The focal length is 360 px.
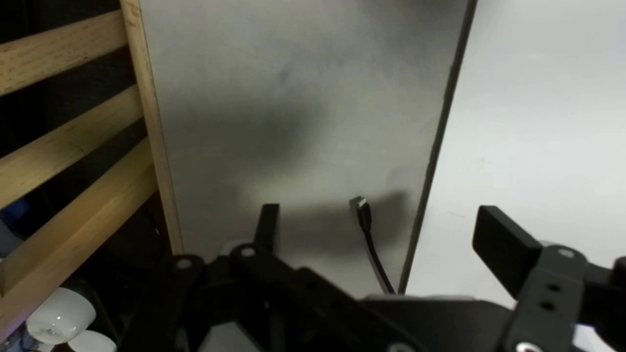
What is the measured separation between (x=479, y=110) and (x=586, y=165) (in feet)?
0.228

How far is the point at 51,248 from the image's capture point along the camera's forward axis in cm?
25.7

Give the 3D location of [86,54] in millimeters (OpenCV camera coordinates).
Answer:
(-168, -92, 266)

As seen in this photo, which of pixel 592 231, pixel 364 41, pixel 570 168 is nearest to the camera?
pixel 364 41

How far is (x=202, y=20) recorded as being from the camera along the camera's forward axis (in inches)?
6.65

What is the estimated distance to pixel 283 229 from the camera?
23.9 cm

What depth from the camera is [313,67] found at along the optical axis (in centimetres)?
17.6

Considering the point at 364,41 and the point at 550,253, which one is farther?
the point at 364,41

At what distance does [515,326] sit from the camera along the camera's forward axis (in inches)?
2.95

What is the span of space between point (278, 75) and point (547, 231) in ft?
0.604

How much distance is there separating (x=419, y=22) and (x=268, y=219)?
11.0 centimetres

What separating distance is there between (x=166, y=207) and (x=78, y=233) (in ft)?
0.285

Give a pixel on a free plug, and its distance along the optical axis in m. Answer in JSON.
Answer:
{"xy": [364, 214], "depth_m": 0.221}

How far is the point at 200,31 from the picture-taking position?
6.76 inches

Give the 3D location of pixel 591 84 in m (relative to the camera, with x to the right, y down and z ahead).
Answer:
(0.130, -0.044, 0.169)

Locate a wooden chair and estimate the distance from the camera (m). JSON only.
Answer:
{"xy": [64, 48], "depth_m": 0.251}

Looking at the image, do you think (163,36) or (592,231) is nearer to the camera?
(163,36)

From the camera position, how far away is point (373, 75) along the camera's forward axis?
17.6 cm

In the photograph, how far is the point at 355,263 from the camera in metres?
0.251
